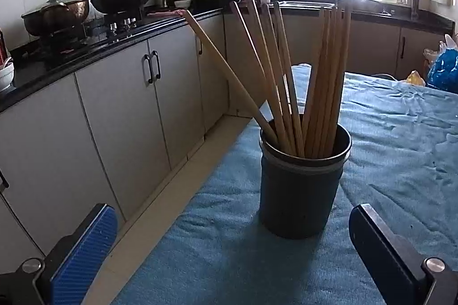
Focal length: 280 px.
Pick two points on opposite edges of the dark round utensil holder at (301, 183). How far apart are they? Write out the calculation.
Physical span ~ 7.1 cm
Edges: (260, 180), (339, 182)
Span in the image = sqrt((339 - 260)**2 + (182 - 180)**2) = 79 px
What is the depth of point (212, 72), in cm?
164.9
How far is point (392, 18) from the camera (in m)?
1.268
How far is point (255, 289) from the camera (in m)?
0.204
